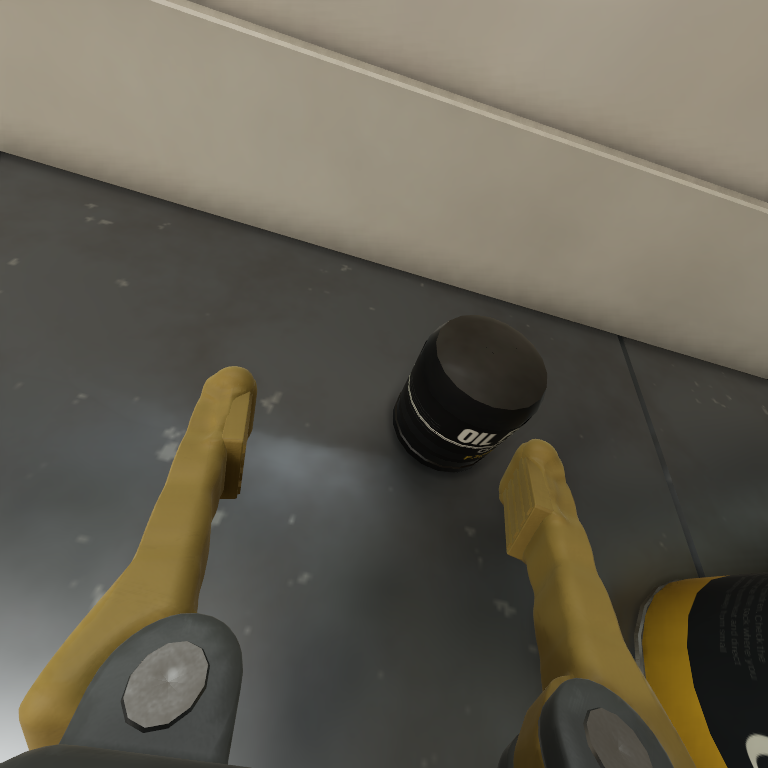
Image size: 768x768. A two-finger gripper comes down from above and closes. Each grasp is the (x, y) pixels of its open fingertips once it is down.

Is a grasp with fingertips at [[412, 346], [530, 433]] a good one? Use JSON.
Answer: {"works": true}

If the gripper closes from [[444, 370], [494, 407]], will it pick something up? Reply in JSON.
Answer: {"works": false, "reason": "too_narrow"}

